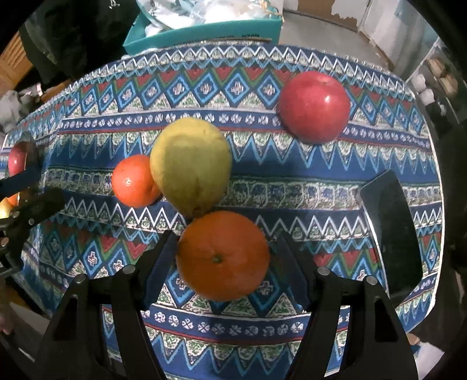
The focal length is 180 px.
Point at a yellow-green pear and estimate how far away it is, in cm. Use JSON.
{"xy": [191, 164], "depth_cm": 11.4}
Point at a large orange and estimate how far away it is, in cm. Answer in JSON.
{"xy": [223, 256], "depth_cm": 10.1}
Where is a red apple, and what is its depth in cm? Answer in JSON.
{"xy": [315, 107], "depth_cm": 12.2}
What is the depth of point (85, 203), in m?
0.162
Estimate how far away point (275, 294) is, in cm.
13.4
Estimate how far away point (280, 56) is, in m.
0.171
